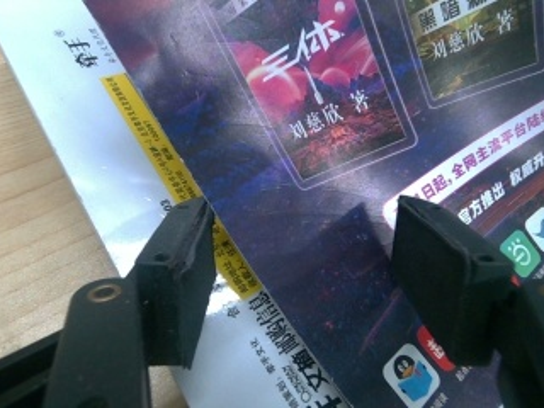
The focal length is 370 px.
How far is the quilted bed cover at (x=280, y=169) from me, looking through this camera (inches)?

I don't see the quilted bed cover anywhere in the frame.

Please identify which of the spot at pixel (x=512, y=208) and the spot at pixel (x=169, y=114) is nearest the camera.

the spot at pixel (x=169, y=114)

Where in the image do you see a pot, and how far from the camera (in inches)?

I can't find the pot in this picture.

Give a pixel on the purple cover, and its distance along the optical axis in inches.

(x=345, y=109), 3.8 inches

